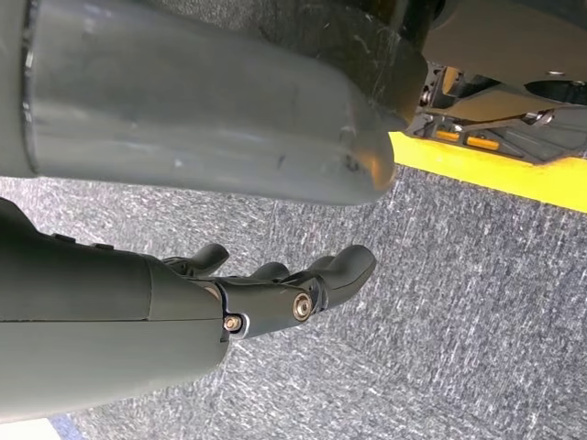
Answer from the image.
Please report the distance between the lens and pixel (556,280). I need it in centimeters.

Pixel (556,280) sits about 48 cm away.

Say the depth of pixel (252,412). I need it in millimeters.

Roughly 723 mm from the viewpoint.

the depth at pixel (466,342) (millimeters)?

Looks like 528 mm.

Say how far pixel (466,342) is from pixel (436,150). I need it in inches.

Best guess: 10 in.

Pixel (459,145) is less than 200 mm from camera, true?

No.

